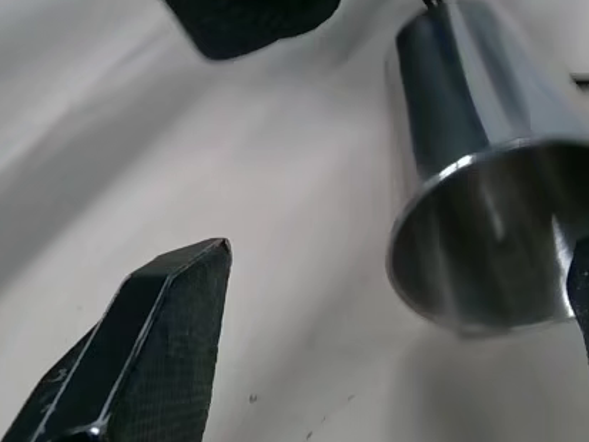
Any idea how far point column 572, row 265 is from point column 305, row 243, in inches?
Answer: 3.9
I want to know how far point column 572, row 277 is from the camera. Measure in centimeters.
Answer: 9.1
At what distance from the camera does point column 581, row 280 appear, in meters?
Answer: 0.086
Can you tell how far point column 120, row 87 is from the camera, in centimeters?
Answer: 30.3
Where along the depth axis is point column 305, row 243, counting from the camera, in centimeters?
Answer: 18.2
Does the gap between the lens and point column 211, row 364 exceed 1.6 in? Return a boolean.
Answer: true
